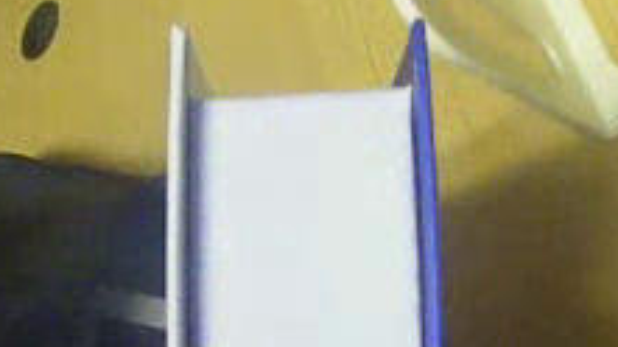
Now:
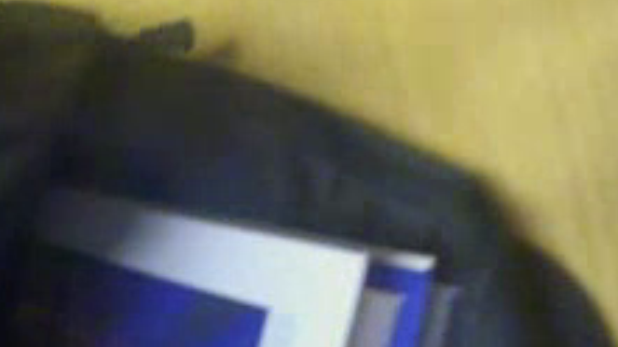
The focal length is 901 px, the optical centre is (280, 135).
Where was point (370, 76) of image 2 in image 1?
hidden
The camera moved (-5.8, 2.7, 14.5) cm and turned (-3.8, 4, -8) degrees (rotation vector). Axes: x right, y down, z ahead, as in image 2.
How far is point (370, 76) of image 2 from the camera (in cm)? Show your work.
Match in image 1: hidden, so can't triangulate
Depth by eye ≈ 31.7 cm
